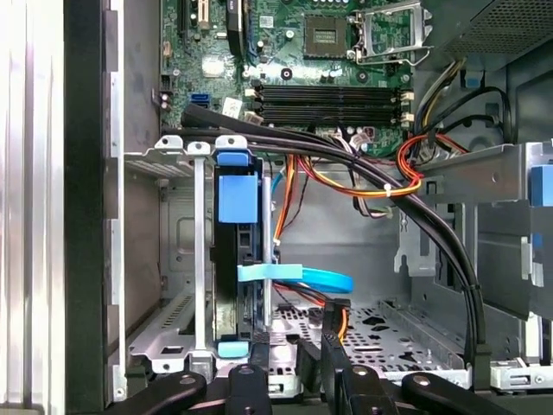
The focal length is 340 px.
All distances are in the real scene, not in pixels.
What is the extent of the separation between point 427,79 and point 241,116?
0.209 meters

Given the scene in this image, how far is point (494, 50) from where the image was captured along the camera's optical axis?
30.8 centimetres

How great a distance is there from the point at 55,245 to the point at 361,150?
0.314 meters

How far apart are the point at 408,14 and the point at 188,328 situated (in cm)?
34.1

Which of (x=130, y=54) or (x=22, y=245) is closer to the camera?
(x=130, y=54)

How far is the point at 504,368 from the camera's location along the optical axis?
18.9cm

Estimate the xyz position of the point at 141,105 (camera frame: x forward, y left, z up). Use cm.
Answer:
(27.2, 10.9, 8.5)

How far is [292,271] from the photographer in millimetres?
183

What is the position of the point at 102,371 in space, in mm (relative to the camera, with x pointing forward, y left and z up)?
(170, 88, -80)

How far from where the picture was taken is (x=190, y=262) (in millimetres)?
339

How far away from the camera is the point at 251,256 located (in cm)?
19.4

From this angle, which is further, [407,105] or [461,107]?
[461,107]

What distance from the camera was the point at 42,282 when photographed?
333 mm

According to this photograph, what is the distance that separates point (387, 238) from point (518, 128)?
168 millimetres

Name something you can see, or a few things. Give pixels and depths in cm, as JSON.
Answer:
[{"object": "disk", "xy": [238, 258], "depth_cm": 19.4}]

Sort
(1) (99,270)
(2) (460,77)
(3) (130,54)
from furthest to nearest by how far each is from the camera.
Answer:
1. (2) (460,77)
2. (3) (130,54)
3. (1) (99,270)

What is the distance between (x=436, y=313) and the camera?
0.296 meters

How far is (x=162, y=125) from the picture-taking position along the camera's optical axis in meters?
0.321
